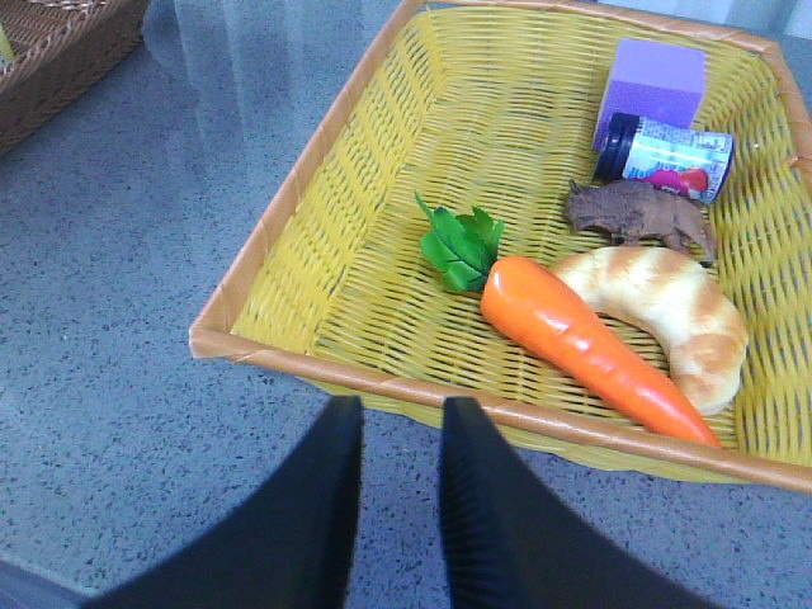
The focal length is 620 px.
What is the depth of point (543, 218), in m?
0.408
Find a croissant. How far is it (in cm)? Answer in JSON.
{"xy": [667, 311], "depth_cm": 32.1}
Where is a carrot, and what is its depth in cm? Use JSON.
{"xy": [582, 343], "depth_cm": 30.4}
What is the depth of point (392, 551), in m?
0.271
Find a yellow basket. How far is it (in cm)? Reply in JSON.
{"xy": [305, 360], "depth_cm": 23.7}
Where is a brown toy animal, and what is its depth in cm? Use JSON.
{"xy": [641, 212], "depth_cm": 38.0}
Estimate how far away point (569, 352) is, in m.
0.305
